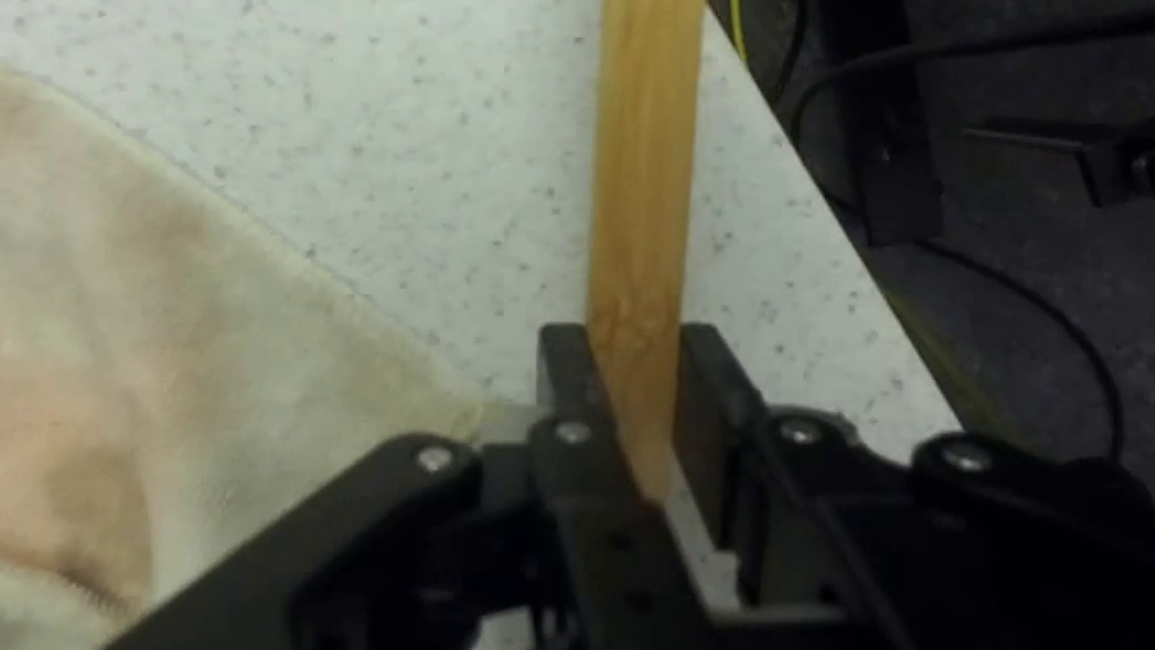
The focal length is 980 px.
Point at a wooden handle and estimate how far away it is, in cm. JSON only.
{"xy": [645, 166], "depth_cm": 16.7}
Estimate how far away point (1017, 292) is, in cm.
101.2
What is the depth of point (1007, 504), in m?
0.11
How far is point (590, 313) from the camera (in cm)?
17.5
